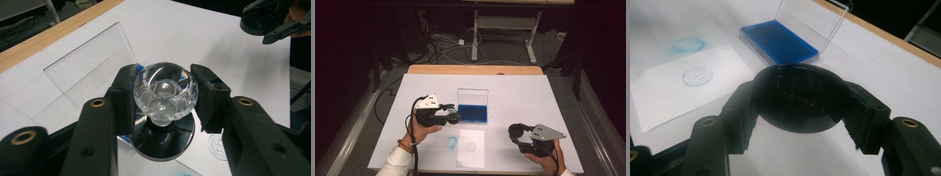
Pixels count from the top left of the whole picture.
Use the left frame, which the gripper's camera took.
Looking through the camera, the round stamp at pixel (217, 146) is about 22.7 cm away.
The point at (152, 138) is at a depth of 10.8 cm.
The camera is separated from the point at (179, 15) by 47.4 cm.
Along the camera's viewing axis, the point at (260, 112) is 7.0 cm out.
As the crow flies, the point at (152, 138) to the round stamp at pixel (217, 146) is 15.8 cm.
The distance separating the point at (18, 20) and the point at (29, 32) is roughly 13.1 cm.
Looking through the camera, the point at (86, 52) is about 22.5 cm away.
